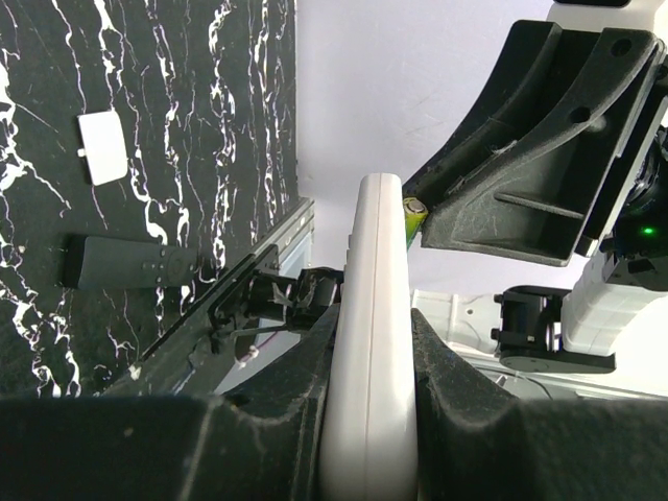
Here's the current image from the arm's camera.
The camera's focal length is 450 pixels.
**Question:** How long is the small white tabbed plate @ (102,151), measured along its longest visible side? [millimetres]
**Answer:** 49

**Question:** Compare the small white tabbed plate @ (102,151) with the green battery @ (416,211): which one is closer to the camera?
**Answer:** green battery

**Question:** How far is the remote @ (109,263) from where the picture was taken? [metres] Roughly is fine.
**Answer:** 0.33

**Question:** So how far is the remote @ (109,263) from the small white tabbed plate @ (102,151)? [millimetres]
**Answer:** 81

